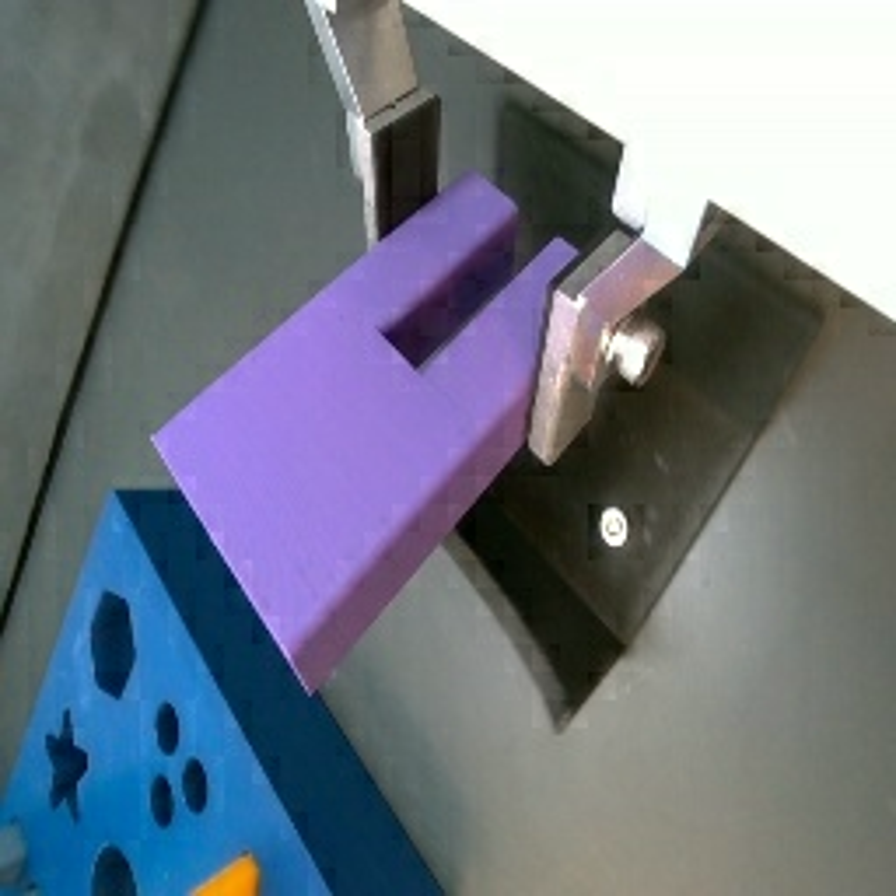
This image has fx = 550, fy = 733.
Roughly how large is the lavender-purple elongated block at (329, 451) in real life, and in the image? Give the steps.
Actual size ~ 10.7 cm
Edge pixels: (231, 569), (512, 234)
Apparent size = sqrt((512 - 231)**2 + (569 - 234)**2) = 437 px
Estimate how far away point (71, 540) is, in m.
0.402
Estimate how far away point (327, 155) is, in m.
0.290
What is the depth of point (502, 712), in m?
0.229
